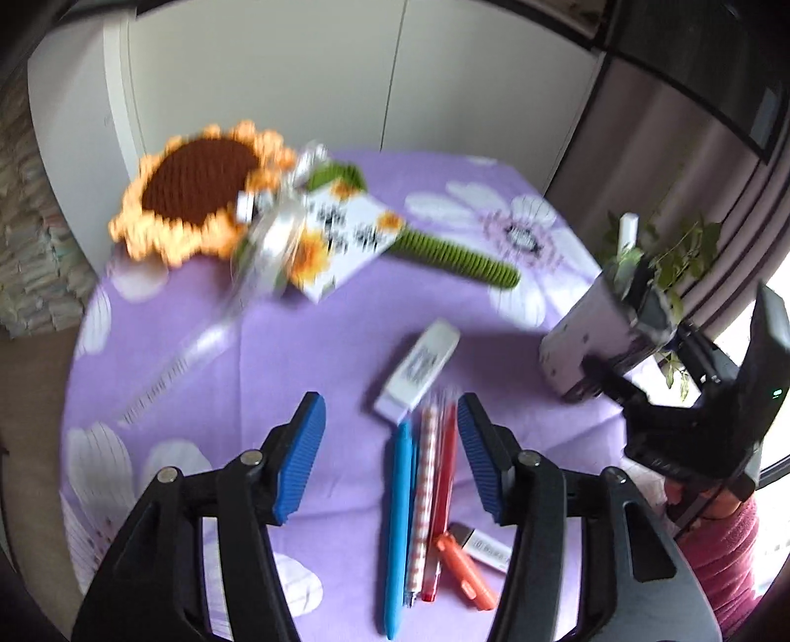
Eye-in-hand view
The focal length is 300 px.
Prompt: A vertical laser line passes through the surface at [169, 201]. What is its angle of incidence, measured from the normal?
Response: 47 deg.

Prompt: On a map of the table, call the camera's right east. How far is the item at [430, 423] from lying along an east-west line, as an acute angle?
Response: 84 deg.

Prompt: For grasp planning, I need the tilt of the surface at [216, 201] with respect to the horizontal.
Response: 52 deg.

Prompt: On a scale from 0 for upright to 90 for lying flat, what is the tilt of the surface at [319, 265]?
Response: 82 deg.

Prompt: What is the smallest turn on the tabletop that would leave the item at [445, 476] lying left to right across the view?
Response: 83 deg.

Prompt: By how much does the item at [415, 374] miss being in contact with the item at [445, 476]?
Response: 1.5 cm.

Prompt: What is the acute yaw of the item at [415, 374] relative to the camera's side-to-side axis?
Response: 55 deg.

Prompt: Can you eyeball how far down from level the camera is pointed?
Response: 54 deg.

